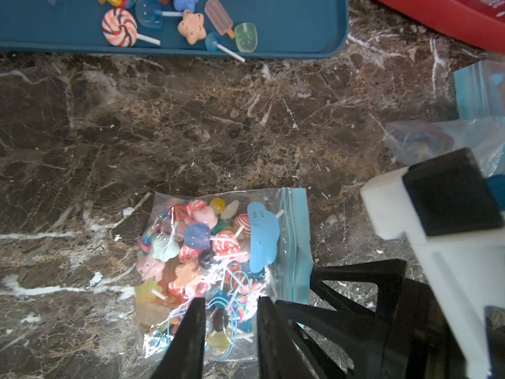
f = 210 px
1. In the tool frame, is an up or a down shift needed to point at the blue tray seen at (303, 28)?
Up.
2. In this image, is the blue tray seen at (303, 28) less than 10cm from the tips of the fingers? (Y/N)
N.
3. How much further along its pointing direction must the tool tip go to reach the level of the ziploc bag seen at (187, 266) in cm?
6.3cm.
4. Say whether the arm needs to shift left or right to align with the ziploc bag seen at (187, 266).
Left.
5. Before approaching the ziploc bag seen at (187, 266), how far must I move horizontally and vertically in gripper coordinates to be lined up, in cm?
3.4cm left, then 4.0cm down.
